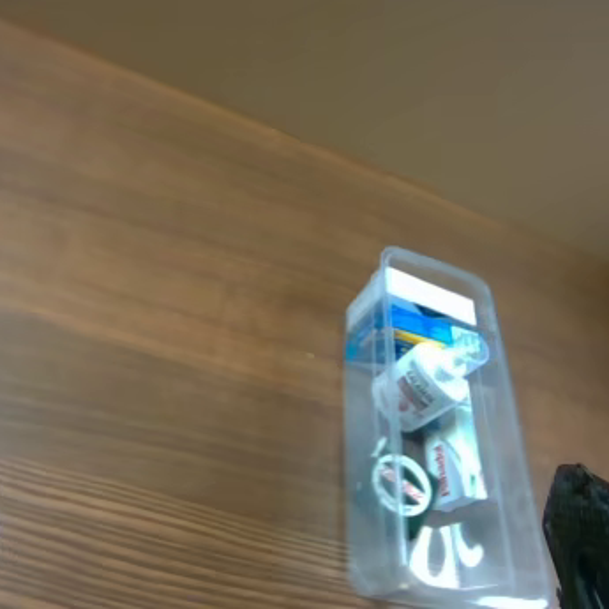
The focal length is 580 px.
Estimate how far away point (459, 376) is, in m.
0.491
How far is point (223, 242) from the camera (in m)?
0.628
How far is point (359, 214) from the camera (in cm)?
74.4
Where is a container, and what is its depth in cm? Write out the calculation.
Pixel: (445, 549)
Opposite edges: (345, 431), (518, 426)
Apparent size = √((518 − 345)² + (431 − 426)²) = 173 px
Physical size ≈ 15.3 cm
Depth = focal length × physical size / apparent size = 580 × 15.3 / 173 = 51.3 cm
